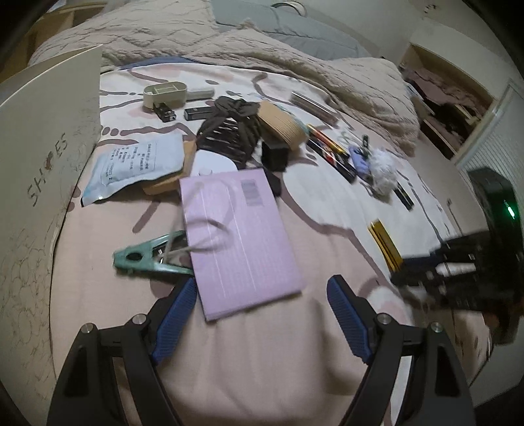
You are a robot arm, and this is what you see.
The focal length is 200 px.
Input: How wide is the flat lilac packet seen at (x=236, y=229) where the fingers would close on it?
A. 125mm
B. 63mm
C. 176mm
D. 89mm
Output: B. 63mm
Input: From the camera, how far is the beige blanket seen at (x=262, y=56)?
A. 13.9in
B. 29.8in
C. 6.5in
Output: A. 13.9in
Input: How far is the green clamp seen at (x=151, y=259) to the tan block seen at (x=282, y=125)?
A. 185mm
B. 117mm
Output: A. 185mm
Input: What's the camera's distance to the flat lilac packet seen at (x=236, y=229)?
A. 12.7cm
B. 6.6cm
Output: A. 12.7cm
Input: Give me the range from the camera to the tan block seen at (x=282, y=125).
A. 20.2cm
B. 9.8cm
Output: A. 20.2cm
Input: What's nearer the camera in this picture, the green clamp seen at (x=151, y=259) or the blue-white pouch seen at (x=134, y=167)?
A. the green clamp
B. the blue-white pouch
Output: A. the green clamp
